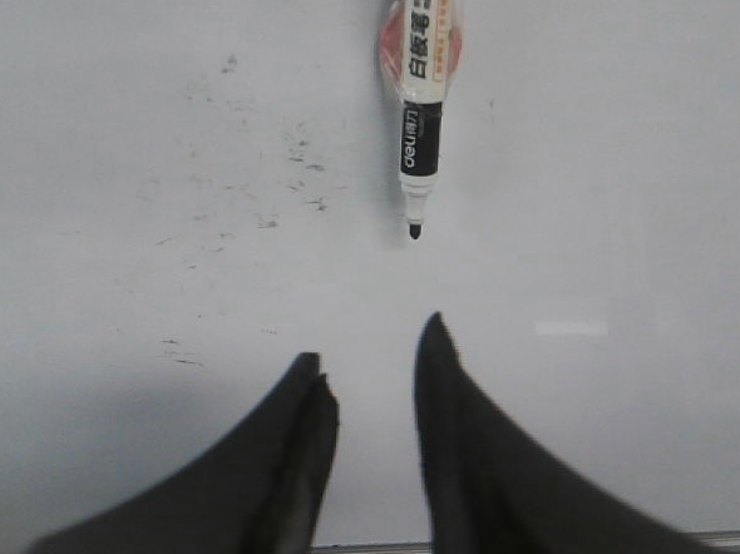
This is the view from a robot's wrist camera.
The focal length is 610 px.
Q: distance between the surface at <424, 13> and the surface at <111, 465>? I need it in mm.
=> 286 mm.
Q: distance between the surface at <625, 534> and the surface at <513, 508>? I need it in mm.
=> 11 mm.
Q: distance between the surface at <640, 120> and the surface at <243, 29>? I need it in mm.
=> 159 mm.
